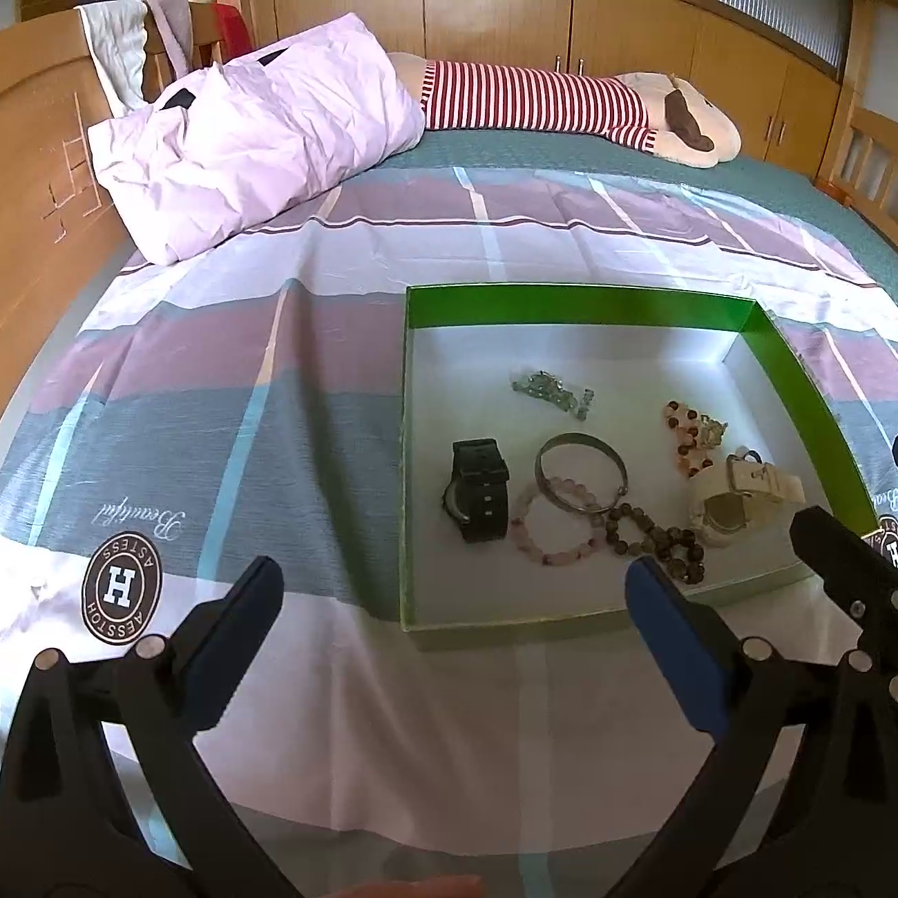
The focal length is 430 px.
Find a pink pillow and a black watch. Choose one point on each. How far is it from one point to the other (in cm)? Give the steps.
Pink pillow: at (252, 131), depth: about 39.9 cm
Black watch: at (480, 489), depth: about 18.2 cm
Offset in the image plane: about 50.2 cm
Depth offset = 39.9 - 18.2 = 21.7 cm
Straight-line distance = sqrt(offset in the image plane^2 + depth offset^2) = sqrt(50.2^2 + 21.7^2) = 54.7 cm
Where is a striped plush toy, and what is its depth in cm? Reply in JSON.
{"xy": [562, 103], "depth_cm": 68.7}
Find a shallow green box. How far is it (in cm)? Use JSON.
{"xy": [577, 302], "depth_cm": 26.5}
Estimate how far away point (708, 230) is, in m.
0.476
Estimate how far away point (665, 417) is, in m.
0.282
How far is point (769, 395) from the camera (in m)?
0.259
